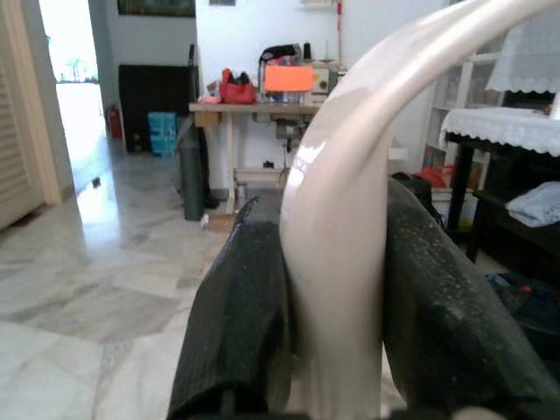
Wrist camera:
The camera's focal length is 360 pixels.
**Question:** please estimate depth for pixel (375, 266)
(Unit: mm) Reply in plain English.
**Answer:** About 65 millimetres from the camera.

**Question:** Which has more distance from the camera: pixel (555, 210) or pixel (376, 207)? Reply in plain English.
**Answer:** Pixel (555, 210) is more distant.

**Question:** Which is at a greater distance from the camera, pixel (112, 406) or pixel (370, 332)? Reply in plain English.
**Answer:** Pixel (112, 406), by depth.

